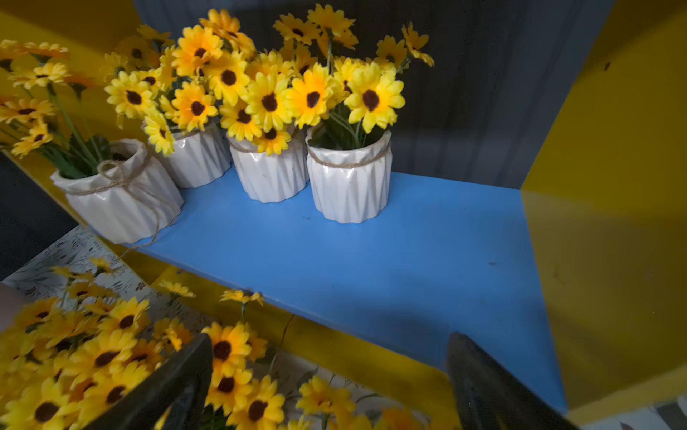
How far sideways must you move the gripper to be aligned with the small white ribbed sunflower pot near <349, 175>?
right by 1.4 cm
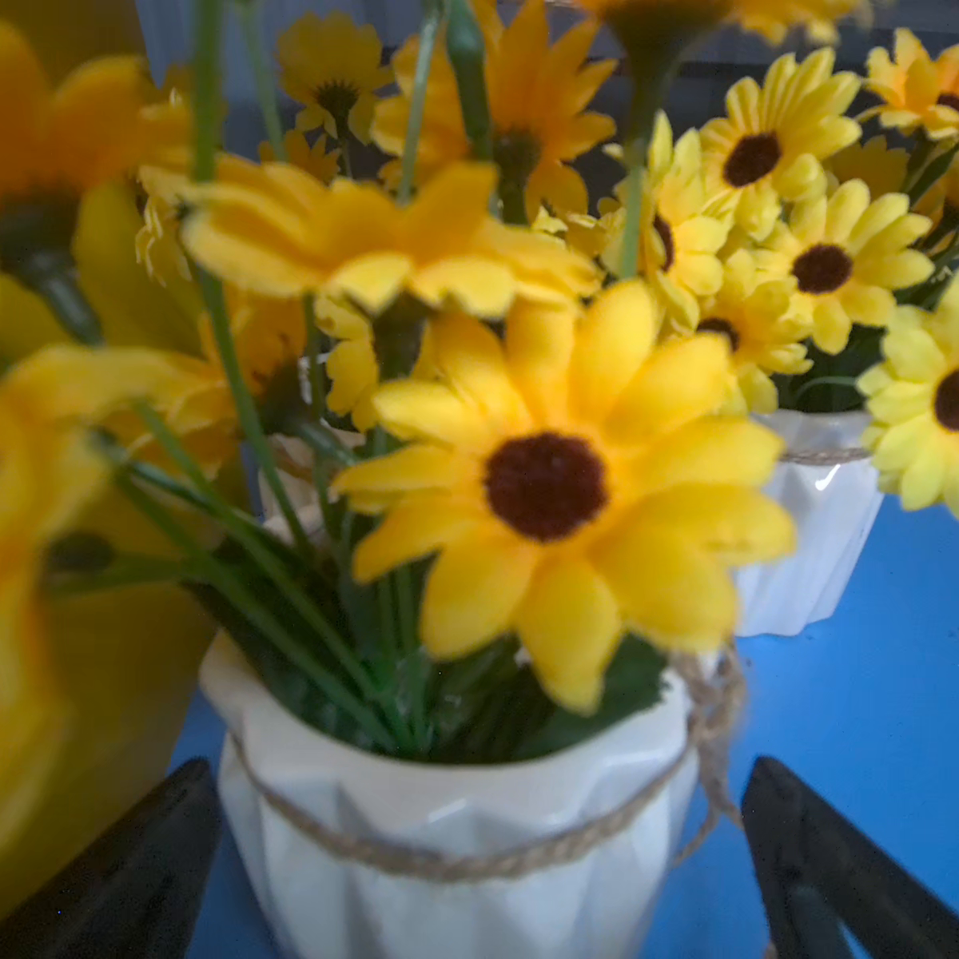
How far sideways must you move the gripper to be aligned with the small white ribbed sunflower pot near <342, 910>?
left by 2.0 cm
